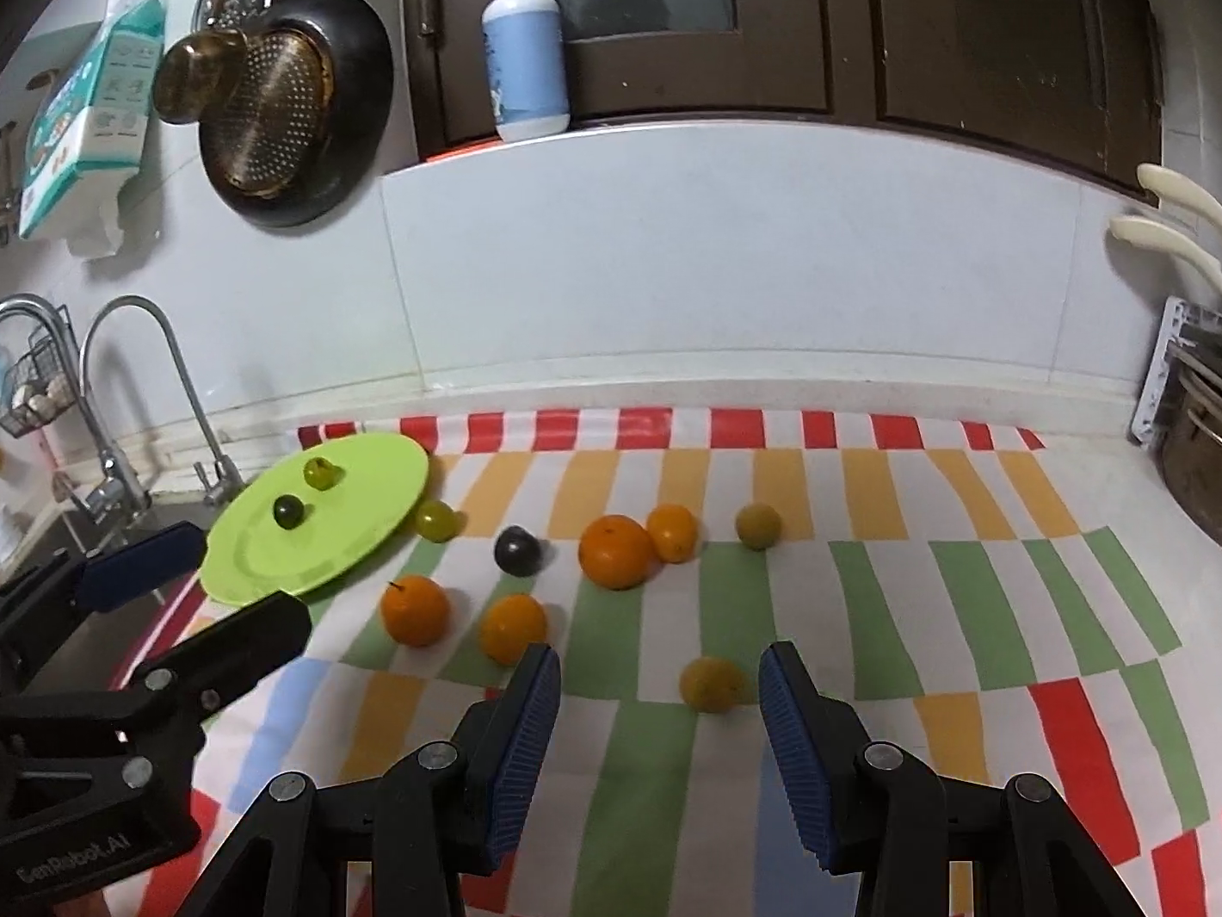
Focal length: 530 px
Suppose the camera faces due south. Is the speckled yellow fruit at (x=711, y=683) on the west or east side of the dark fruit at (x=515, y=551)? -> west
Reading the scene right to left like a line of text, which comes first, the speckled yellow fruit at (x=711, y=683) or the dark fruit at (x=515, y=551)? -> the speckled yellow fruit
